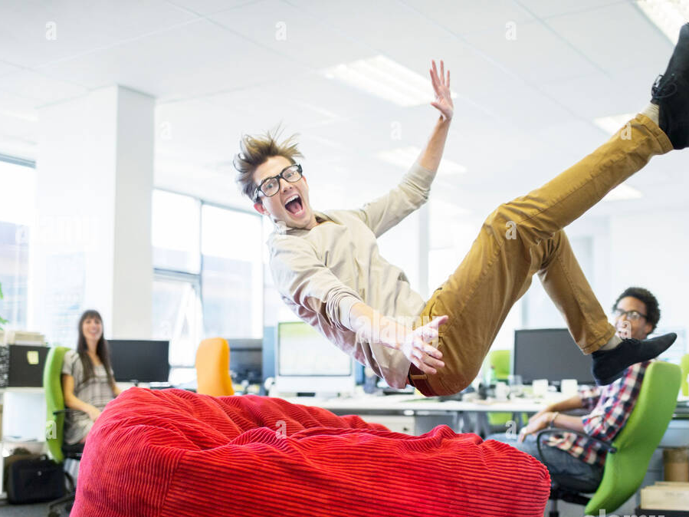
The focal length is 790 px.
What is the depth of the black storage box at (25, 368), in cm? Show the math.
Opposite edges: (27, 345), (27, 387)
Physical size ≈ 32.6 cm
Size in pixels = 387 - 345 = 42 px
Distance from the camera = focal length * physical size / size in pixels = 790 * 32.6 / 42 = 613.2 cm
